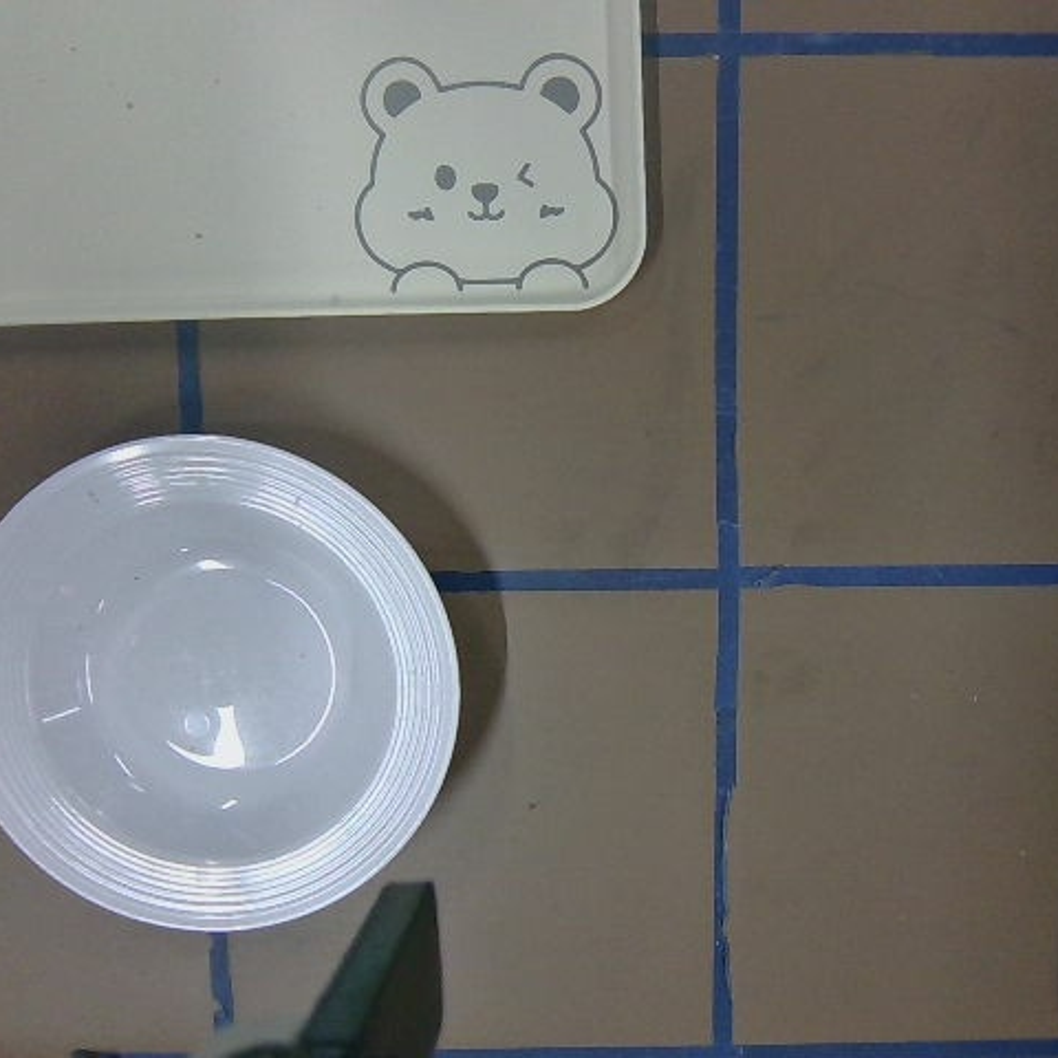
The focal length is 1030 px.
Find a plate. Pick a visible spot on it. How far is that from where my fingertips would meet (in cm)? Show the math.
Where the fingertips would meet: at (743, 898), depth ≈ 16.0 cm
Plate: at (201, 710), depth ≈ 47.6 cm
Ahead = object depth - fingertip depth = 47.6 - 16.0 = 31.6 cm
Right of the fingertips ≈ -22.8 cm
Down from the fingertips ≈ 2.7 cm
Total distance = √(ahead² + right² + down²) = √(31.6² + (-22.8)² + 2.7²) = 39.1 cm
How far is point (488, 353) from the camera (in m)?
0.464
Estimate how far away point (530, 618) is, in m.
0.481
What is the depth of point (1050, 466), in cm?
47.5
